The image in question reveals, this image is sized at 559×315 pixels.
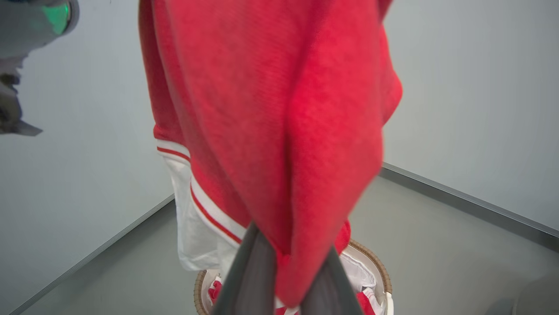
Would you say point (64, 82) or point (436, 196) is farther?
point (436, 196)

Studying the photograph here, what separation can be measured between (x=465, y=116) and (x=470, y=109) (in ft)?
0.06

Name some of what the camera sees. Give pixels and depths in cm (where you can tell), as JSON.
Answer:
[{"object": "basket", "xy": [371, 258], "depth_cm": 36.7}, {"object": "clothing", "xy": [270, 110]}]

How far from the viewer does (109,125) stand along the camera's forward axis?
41.1cm

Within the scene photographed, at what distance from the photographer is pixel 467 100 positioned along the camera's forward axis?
0.43 meters

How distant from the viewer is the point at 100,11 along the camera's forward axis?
0.34 m

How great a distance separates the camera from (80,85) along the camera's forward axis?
35.3 centimetres

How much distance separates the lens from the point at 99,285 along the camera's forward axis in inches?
18.93

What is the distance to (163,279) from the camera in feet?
1.61

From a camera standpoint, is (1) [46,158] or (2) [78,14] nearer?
(2) [78,14]

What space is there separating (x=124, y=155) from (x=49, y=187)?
13.3 centimetres

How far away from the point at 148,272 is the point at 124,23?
1.756 feet

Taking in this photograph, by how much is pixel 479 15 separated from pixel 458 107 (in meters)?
0.17

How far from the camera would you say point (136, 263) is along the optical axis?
52.3 centimetres

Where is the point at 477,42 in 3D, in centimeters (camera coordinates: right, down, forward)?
(36.3, -21.1, 37.5)

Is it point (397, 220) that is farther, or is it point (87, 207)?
point (397, 220)

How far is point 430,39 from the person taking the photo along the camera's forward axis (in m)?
0.42

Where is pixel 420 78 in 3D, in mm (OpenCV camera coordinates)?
(311, -174, 466)
